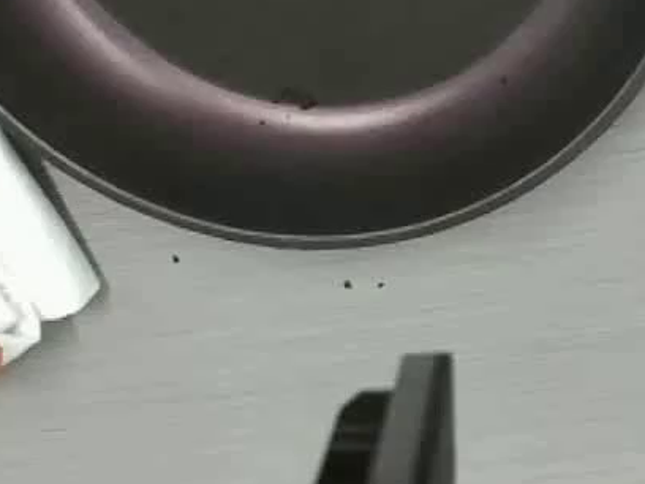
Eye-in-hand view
(1) In this photo, does the spot at (182, 207) lie less than 280 mm from the point the shot was taken from?
Solution: nope
(2) What depth would a depth sensor at the camera report for the spot at (520, 253)?
Solution: Close to 534 mm.
(3) Camera-to-spot at (359, 54) range?
Solution: That's 500 mm.
(4) Quick one: depth of the spot at (315, 136)?
Solution: It's 514 mm away.
(5) For this image, determine the depth of the spot at (618, 399).
Solution: 561 mm from the camera.
(6) If I'm looking through this camera, how far away is the spot at (82, 321)?
Solution: Maybe 590 mm.
(7) What distance separates the spot at (520, 253) from the spot at (618, 399)?
Solution: About 95 mm.
(8) distance from camera to the spot at (54, 378)?
Solution: I'd estimate 609 mm.
